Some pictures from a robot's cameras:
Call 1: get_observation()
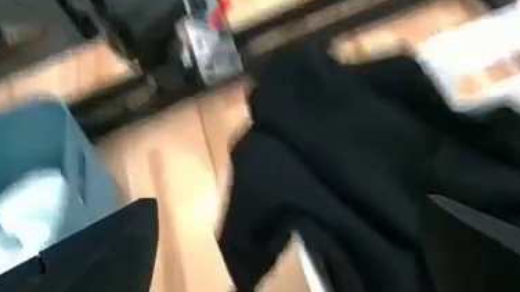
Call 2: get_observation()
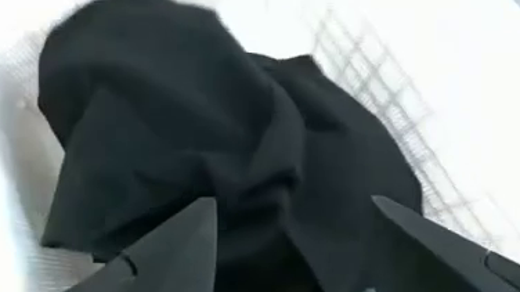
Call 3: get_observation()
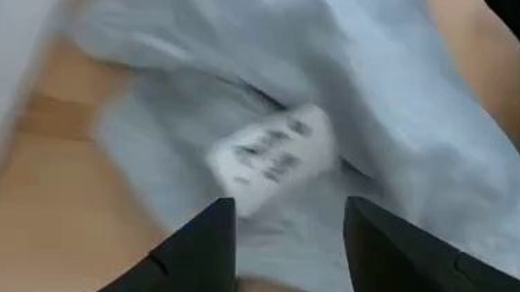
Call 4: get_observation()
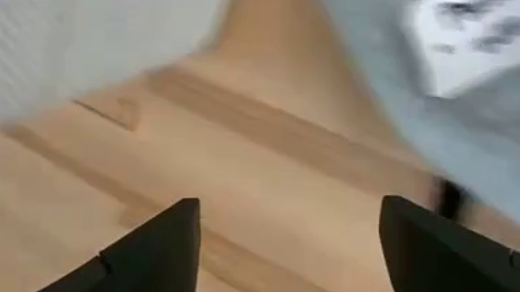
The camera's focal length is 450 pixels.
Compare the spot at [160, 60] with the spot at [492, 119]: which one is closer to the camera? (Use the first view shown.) the spot at [492, 119]
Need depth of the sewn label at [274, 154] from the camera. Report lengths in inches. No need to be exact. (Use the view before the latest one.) approx. 7 in
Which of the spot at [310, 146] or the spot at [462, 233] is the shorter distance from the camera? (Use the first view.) the spot at [462, 233]
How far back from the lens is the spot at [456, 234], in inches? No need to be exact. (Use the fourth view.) approx. 3 in
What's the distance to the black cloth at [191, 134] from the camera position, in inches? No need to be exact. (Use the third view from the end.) approx. 8 in
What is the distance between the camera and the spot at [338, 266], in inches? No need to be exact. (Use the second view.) approx. 9 in
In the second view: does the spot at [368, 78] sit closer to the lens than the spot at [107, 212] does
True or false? false
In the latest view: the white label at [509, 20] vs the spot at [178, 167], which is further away the spot at [178, 167]
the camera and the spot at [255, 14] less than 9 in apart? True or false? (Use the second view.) false
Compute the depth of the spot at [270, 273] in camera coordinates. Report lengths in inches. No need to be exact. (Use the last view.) approx. 9 in
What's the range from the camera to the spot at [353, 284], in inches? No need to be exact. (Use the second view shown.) approx. 9 in
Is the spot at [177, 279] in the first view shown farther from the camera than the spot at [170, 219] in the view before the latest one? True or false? true
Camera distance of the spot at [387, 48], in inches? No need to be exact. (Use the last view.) approx. 7 in
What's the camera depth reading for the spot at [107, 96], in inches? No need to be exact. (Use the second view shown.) approx. 9 in
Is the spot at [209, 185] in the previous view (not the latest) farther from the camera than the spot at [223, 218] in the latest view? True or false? false
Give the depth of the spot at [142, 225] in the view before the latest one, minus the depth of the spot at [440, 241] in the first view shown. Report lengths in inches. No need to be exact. 5 in
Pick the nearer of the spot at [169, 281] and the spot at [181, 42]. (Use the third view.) the spot at [169, 281]
